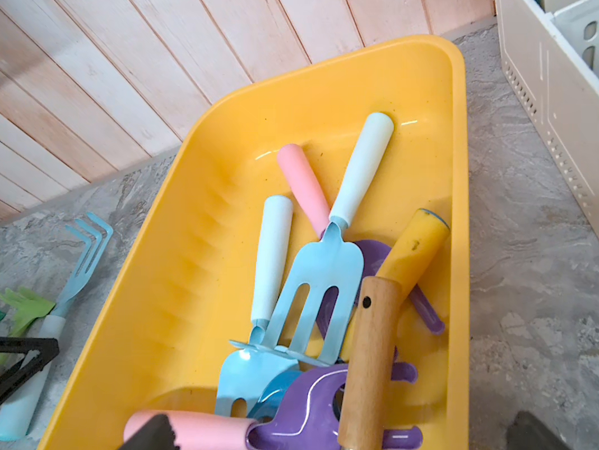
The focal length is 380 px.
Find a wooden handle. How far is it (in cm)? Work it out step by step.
Position in the image: (379, 297)
Edge pixels: (348, 363), (391, 369)
Apparent span = √((391 - 348)² + (369 - 363)²) = 43 px
Physical span ≈ 2.3 cm
Depth = focal length × physical span / apparent span = 380 × 2.3 / 43 = 20.3 cm
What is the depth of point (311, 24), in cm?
41.4
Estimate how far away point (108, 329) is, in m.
0.264
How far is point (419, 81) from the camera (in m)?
0.292
